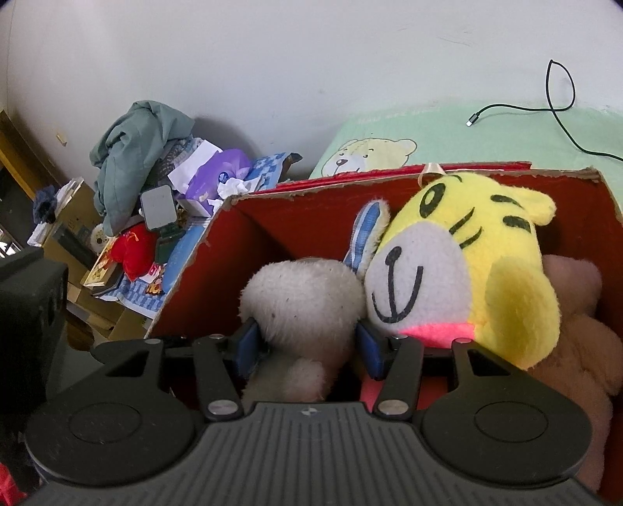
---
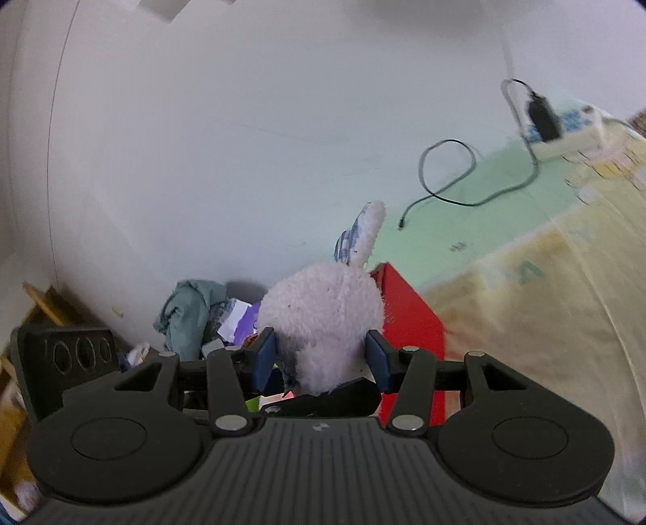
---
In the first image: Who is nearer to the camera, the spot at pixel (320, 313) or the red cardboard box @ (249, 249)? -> The spot at pixel (320, 313)
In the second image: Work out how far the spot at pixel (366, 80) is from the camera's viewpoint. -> Around 52.0 cm
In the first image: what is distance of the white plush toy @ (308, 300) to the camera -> Around 12.2 cm
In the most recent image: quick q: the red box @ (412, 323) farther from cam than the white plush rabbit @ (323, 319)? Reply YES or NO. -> YES
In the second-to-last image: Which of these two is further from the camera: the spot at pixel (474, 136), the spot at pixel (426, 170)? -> The spot at pixel (474, 136)
